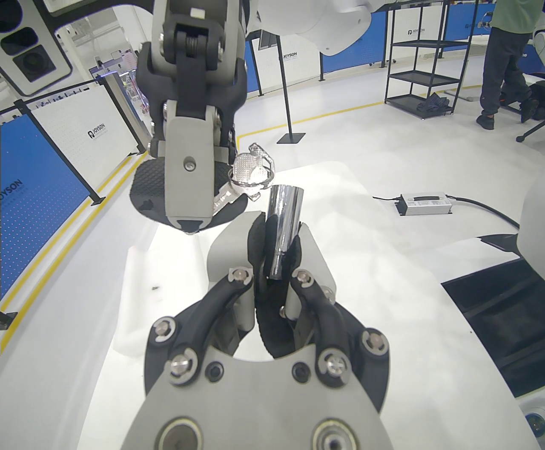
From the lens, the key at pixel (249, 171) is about 10.5 centimeters away.
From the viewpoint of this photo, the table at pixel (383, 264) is 36.7 centimeters away.
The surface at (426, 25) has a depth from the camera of 364.8 centimeters.
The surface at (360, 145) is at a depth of 201.2 centimeters.
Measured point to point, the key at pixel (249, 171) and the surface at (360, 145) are 230.5 centimeters apart.
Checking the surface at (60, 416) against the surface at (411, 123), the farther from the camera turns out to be the surface at (411, 123).
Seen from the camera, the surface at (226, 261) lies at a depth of 9.3 centimeters.
